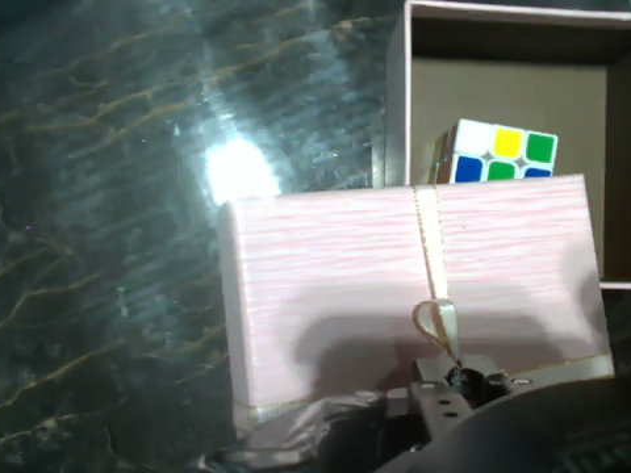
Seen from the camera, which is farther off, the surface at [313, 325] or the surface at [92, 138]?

surface at [92, 138]

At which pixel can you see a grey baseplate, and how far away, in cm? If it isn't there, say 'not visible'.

not visible

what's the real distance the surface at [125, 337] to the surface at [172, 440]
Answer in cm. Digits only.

6.9

